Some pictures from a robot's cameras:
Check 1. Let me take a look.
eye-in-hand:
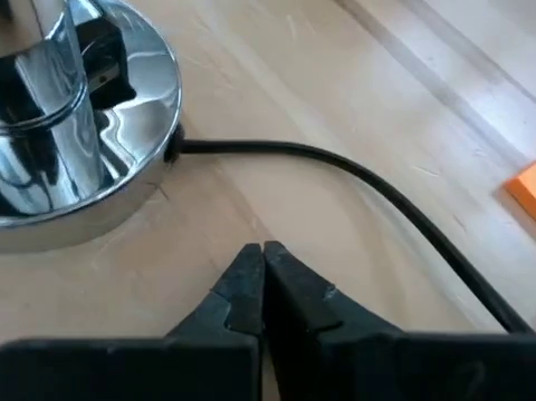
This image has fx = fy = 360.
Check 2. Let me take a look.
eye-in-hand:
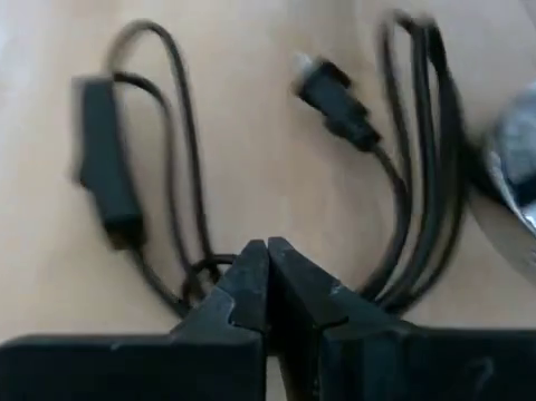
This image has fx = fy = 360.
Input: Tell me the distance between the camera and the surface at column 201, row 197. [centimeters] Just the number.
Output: 14.9
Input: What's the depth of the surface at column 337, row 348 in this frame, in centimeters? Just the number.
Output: 5.5
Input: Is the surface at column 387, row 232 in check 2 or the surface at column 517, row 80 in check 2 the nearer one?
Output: surface at column 387, row 232 in check 2
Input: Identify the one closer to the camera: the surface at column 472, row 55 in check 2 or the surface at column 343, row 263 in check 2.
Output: surface at column 343, row 263 in check 2
